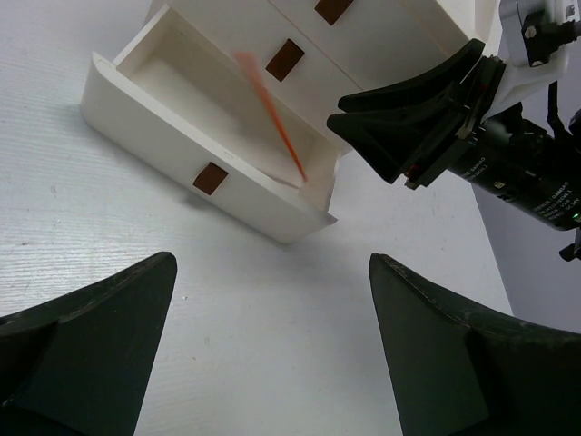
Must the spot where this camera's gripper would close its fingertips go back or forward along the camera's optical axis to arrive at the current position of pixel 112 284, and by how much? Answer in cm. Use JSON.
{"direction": "back", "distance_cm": 4.5}

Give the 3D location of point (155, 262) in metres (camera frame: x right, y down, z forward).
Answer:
(-0.047, 0.015, 0.131)

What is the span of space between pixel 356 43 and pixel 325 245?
24.3 centimetres

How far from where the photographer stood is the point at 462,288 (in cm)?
62.3

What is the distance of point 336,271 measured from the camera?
1.513ft

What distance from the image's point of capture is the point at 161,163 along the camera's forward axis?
350mm

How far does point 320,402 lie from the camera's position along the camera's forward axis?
1.262 ft

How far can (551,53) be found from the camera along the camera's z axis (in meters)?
0.19

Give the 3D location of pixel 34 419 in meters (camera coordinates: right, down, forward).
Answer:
(-0.051, 0.040, 0.072)

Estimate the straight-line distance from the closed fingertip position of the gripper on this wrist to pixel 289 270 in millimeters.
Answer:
273

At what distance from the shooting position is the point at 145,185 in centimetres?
35.1

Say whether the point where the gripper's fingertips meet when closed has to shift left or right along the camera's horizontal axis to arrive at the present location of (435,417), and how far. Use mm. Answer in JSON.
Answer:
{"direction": "right", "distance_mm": 42}

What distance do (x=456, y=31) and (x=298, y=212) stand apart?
205 mm

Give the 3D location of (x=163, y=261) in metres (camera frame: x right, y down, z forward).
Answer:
(-0.047, 0.015, 0.139)

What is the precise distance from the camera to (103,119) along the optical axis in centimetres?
32.1

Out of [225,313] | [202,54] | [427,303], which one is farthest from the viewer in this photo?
[202,54]

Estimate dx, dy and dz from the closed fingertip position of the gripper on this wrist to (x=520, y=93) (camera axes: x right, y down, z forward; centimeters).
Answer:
(15.0, -9.5, 6.6)

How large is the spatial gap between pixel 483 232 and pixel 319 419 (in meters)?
0.56

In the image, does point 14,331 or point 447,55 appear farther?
point 447,55

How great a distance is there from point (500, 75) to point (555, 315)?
683mm

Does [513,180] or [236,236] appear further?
[236,236]

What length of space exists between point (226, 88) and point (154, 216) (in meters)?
0.20

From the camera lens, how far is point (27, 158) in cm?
29.8

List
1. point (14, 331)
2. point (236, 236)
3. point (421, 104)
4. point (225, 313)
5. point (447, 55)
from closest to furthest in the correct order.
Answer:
point (14, 331) < point (421, 104) < point (447, 55) < point (225, 313) < point (236, 236)

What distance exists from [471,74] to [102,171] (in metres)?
0.32

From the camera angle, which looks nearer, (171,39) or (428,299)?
(428,299)

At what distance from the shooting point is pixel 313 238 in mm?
457
